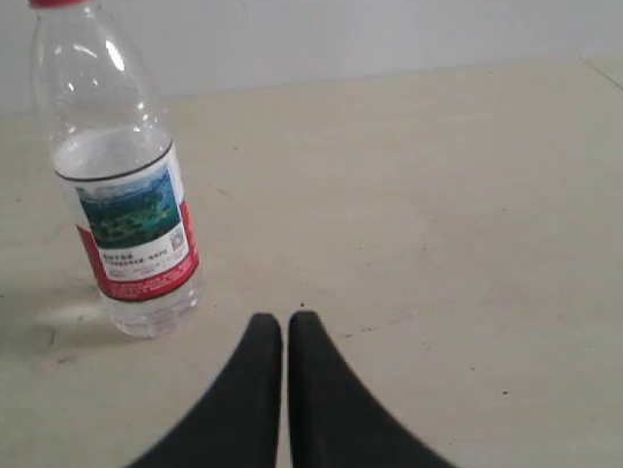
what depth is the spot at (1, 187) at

523 mm

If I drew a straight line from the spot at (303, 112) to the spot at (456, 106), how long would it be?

162 mm

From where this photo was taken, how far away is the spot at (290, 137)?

566 mm

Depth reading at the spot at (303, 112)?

612 mm

